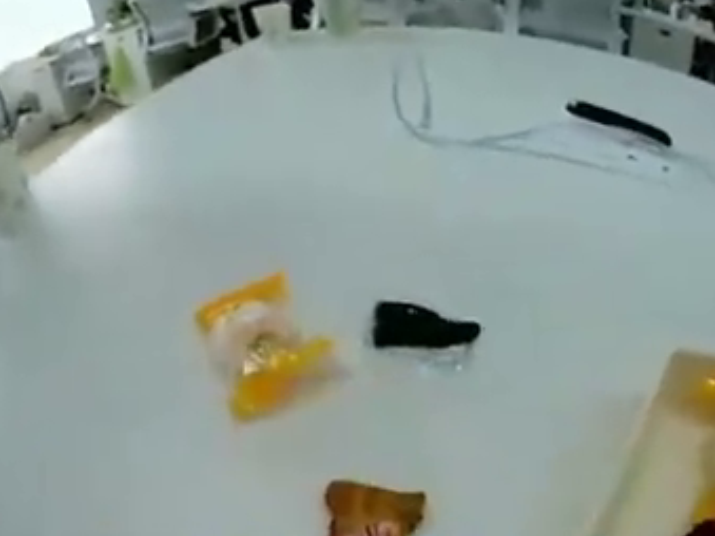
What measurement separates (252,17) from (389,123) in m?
3.544

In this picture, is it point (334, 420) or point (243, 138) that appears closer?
point (334, 420)

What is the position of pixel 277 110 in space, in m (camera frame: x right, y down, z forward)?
(-0.089, -0.181, 0.481)

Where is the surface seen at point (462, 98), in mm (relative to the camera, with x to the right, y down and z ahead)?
(116, -194, 469)

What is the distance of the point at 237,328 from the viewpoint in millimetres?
205

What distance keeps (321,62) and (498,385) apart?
601mm

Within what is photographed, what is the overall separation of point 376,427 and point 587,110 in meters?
0.403

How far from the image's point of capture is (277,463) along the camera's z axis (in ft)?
0.543

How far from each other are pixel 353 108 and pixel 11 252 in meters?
0.373

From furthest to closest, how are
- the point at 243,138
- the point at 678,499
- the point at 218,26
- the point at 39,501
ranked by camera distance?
the point at 218,26 → the point at 243,138 → the point at 39,501 → the point at 678,499

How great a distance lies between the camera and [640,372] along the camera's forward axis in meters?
0.181

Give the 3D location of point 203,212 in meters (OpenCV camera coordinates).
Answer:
(-0.115, -0.045, 0.323)

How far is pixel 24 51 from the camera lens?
3232 mm

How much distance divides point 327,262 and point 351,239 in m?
0.024

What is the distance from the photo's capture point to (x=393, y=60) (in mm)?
619

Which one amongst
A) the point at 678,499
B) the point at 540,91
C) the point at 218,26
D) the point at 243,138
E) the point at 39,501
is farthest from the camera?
the point at 218,26

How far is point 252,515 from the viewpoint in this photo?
0.486ft

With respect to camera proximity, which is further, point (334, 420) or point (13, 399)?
point (13, 399)

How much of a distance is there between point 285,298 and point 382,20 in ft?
6.113

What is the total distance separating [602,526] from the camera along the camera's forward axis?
129 mm

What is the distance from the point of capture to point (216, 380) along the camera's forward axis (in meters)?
0.201

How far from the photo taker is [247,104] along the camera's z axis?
516mm

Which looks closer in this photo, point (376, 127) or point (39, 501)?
point (39, 501)
